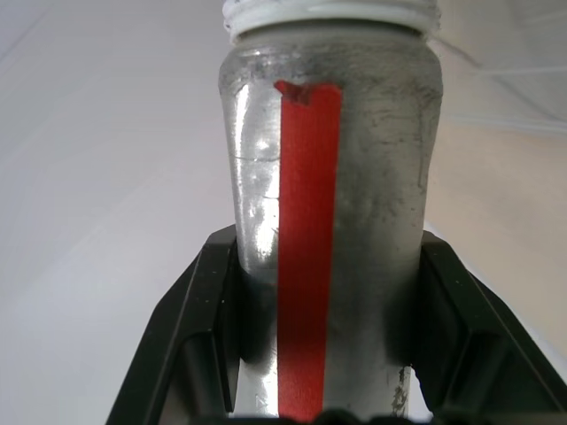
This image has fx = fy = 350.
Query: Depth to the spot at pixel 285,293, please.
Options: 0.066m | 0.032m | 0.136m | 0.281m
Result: 0.066m
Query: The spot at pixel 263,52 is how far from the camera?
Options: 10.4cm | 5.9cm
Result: 5.9cm
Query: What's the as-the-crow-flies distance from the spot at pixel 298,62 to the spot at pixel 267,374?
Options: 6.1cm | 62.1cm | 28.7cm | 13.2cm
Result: 6.1cm
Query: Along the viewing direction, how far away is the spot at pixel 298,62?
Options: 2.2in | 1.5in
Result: 2.2in
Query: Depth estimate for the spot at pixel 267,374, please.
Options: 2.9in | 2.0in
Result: 2.9in
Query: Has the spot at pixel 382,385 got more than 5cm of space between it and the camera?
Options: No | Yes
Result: Yes
